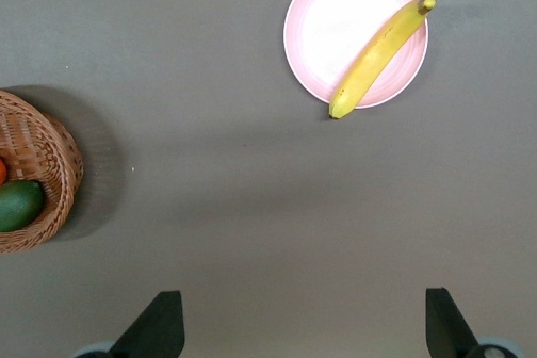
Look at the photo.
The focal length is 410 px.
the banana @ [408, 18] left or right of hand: Right
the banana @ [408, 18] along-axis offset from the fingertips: 14.8in
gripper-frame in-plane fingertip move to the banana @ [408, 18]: 4.4in right, 7.0in up
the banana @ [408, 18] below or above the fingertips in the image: Above
